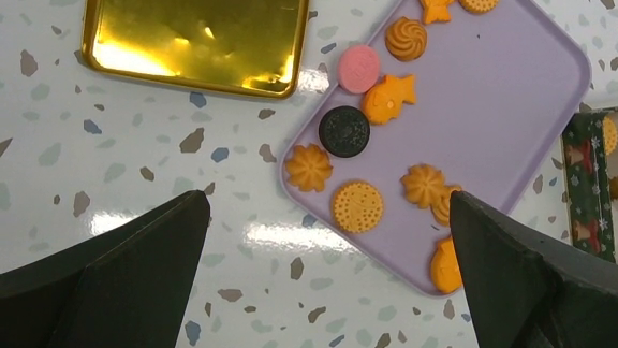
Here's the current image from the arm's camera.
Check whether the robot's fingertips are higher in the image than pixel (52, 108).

no

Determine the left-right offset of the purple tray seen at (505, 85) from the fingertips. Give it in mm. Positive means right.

+171

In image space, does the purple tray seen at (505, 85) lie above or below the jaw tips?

above

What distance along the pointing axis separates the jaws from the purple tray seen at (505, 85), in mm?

240

